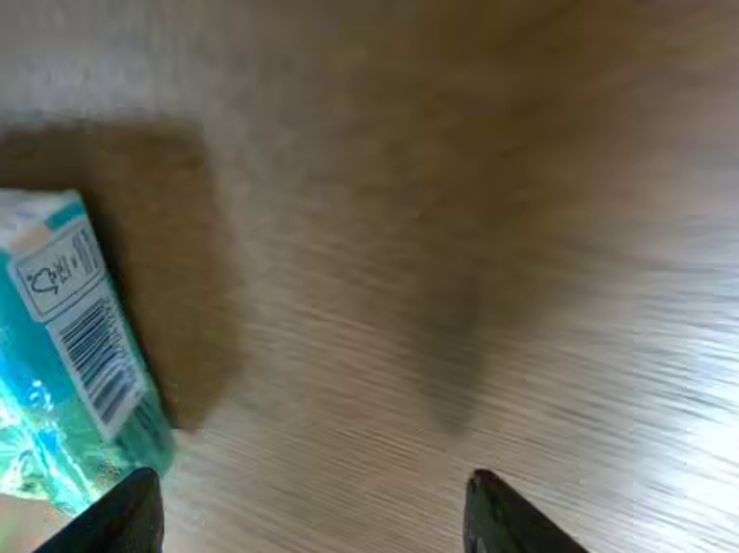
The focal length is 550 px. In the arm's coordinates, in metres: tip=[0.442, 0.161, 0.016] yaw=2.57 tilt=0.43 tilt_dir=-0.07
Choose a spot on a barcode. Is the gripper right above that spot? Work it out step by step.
Barcode: at (104, 371)
Going straight down, the gripper lands at: (348, 408)
Gap right in the image ≈ -0.050 m
Gap up in the image ≈ 0.005 m
Image right, in the arm's axes = (cos(yaw), sin(yaw)) = (cos(2.57), sin(2.57)) = (-0.841, 0.541)
Image up, in the arm's axes = (-sin(yaw), cos(yaw)) = (-0.541, -0.841)
Move = gap right × image right + gap up × image up = -0.050 × (-0.841, 0.541) + 0.005 × (-0.541, -0.841) = (0.039, -0.031) m
Target = tip + move = (0.442, 0.161) + (0.039, -0.031) = (0.481, 0.130) m
Distance to move = √(0.039² + (-0.031)²) = 0.050 m
Lined up (within 0.02 m)? 0.050 ≥ 0.02, so no
